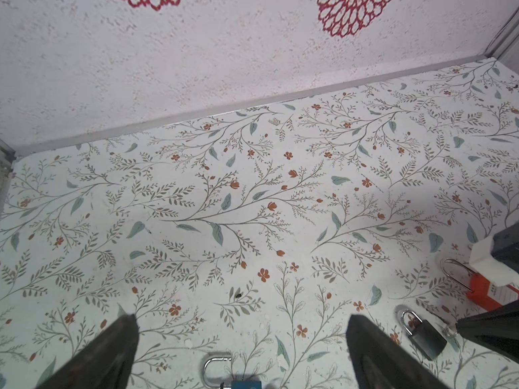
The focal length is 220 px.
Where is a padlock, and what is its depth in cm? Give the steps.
Position in the image: (427, 339)
Edge pixels: (411, 341), (430, 323)
Apparent size = √((430 − 411)² + (341 − 323)²) = 26 px
Real size ≈ 3.3 cm
Distance from the camera = focal length × real size / apparent size = 220 × 3.3 / 26 = 27.9 cm
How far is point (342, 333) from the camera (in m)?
0.28
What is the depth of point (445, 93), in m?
0.50
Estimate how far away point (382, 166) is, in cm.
40.8
